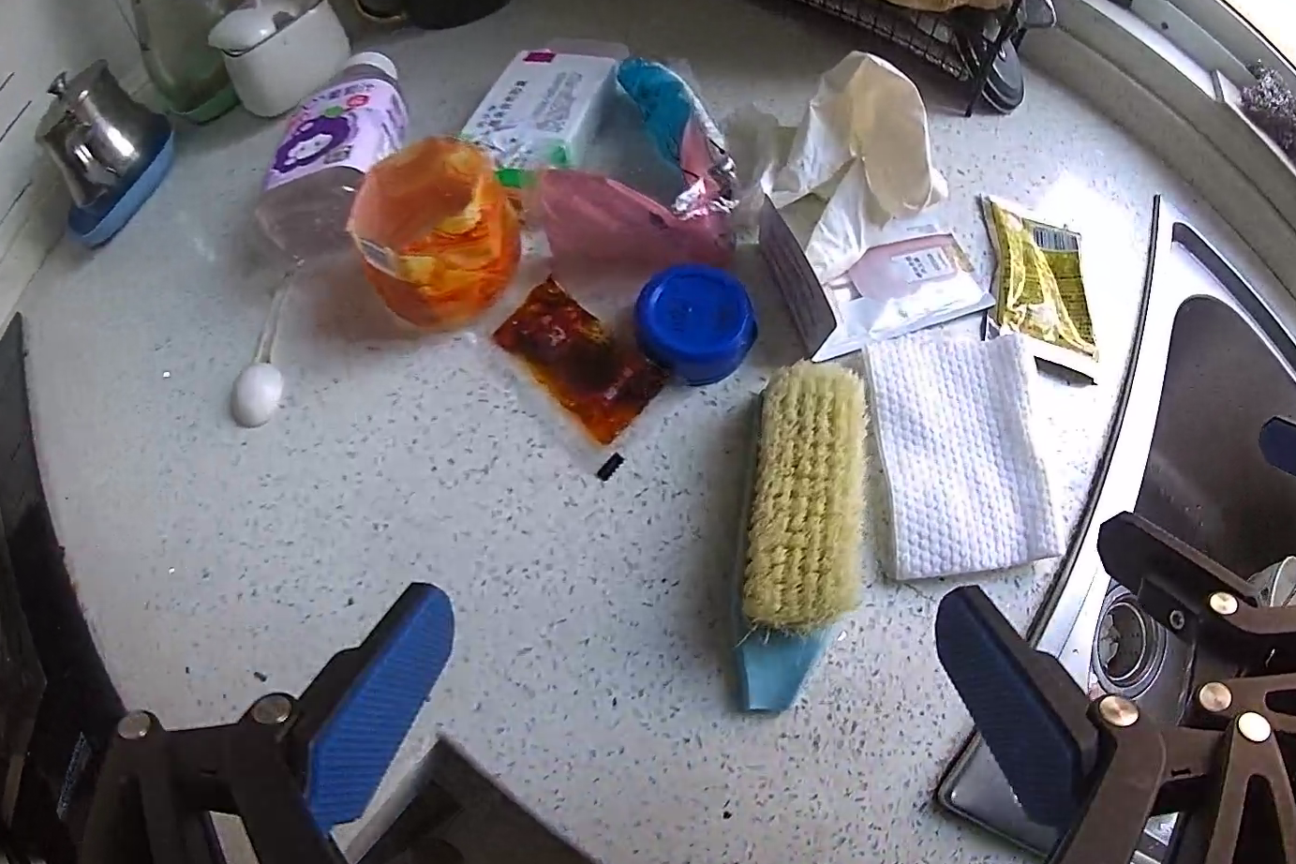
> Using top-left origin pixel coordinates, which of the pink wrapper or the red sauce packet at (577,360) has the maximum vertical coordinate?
The red sauce packet
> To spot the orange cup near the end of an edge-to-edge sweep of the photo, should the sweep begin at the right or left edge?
Right
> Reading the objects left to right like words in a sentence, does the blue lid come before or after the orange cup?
After
